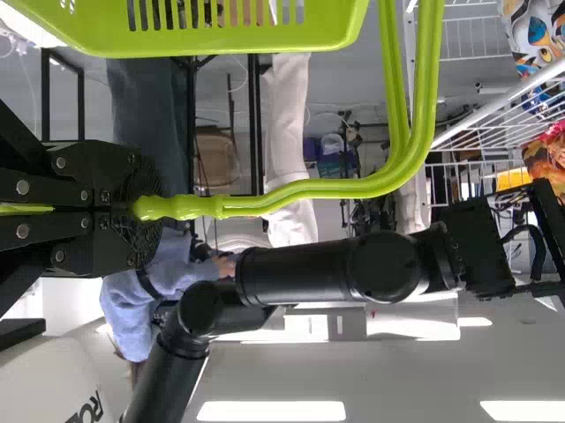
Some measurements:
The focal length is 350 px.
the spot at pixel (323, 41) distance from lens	0.35 m
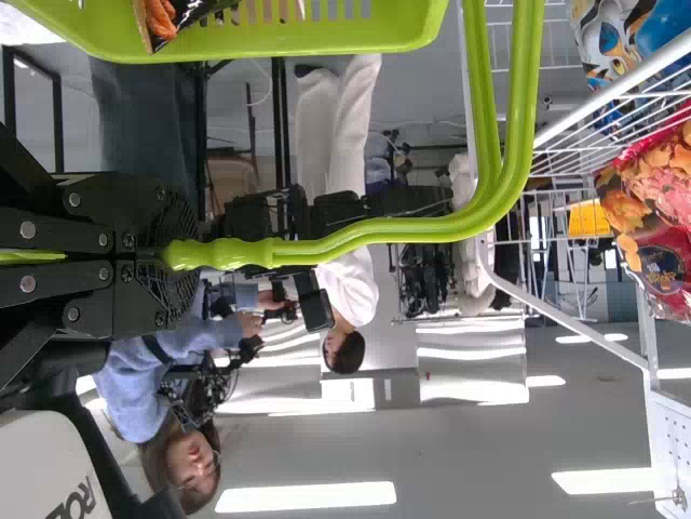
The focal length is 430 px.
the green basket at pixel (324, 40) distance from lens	0.39 m
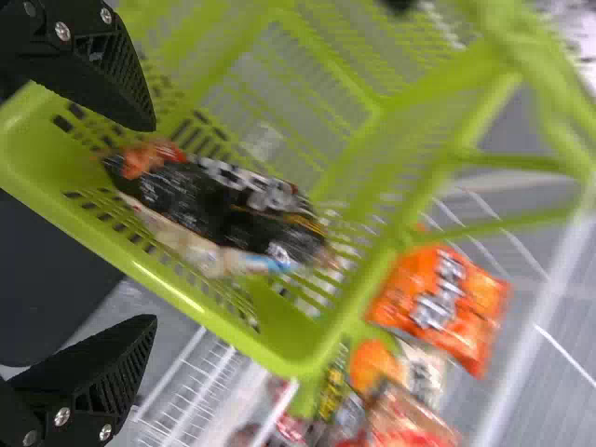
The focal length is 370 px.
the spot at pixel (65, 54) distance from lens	0.11 m
